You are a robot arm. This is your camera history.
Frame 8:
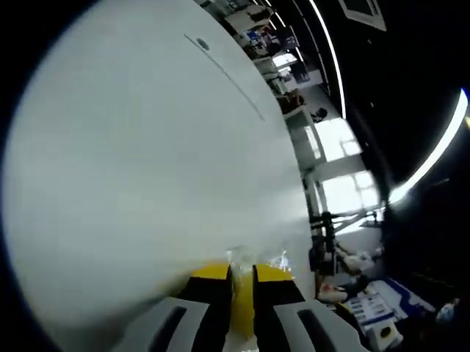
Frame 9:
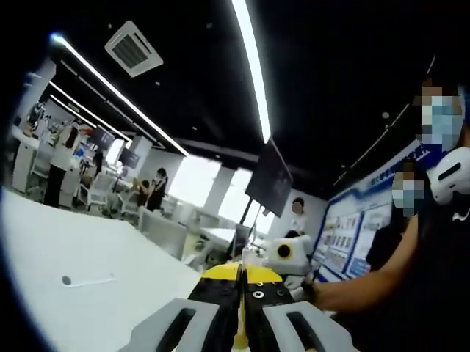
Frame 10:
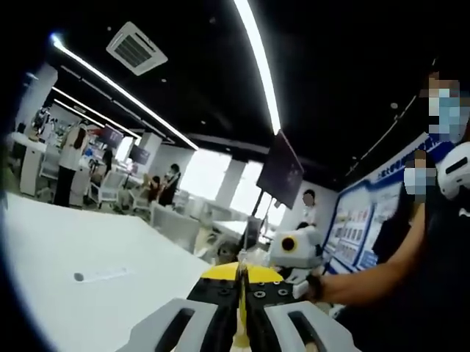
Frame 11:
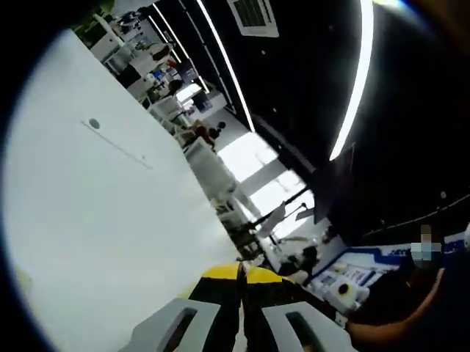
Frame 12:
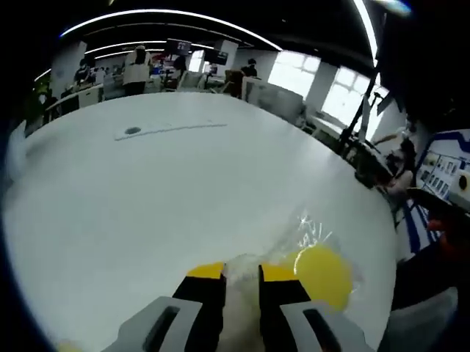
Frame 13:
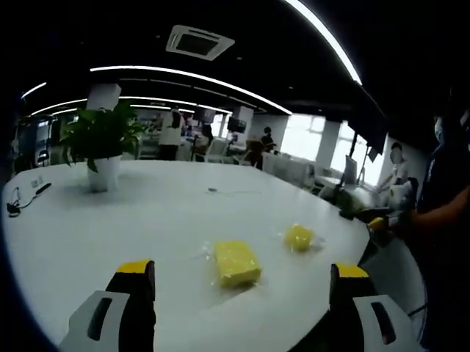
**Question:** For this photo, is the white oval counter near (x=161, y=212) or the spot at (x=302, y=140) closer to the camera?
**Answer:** white oval counter near (x=161, y=212)

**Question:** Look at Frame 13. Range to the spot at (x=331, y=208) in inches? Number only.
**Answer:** 31.7

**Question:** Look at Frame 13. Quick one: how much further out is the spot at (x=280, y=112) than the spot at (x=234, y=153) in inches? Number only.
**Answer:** 57.8

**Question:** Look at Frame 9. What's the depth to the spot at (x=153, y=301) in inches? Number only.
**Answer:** 14.5

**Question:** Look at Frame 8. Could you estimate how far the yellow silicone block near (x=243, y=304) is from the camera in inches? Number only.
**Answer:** 3.7

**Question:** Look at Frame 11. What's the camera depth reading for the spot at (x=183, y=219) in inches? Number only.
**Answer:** 17.5

